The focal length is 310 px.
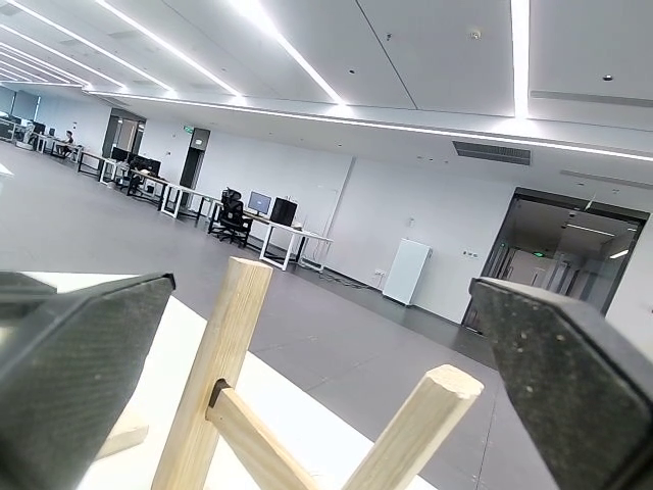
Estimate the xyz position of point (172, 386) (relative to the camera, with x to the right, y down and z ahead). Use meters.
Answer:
(-0.206, 0.168, 0.419)

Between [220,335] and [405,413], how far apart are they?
13.8 cm

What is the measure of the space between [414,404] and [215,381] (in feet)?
0.489

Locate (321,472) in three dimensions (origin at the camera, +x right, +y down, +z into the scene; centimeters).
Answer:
(-0.4, 24.5, 36.2)

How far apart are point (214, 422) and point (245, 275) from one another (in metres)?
0.104

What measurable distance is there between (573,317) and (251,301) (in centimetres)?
20.5

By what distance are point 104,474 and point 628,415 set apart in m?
0.368

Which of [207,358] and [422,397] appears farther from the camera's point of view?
[207,358]

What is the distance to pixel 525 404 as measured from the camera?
70 mm

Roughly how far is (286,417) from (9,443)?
1.429ft

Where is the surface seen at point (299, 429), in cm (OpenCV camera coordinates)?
(-3.6, 22.8, 42.3)

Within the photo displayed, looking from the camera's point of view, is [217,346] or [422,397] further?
[217,346]

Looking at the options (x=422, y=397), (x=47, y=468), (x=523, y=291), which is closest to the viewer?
(x=47, y=468)

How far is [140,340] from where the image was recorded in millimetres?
78

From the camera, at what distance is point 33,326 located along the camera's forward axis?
0.176 ft

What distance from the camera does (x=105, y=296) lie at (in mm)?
65

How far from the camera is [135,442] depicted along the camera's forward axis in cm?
31.0

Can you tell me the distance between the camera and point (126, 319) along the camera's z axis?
72mm

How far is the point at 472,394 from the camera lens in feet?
0.455

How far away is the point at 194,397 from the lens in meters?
0.219

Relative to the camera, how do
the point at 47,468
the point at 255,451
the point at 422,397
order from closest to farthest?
the point at 47,468 → the point at 422,397 → the point at 255,451

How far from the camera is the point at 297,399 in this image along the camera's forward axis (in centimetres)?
48.7

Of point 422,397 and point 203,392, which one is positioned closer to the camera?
point 422,397
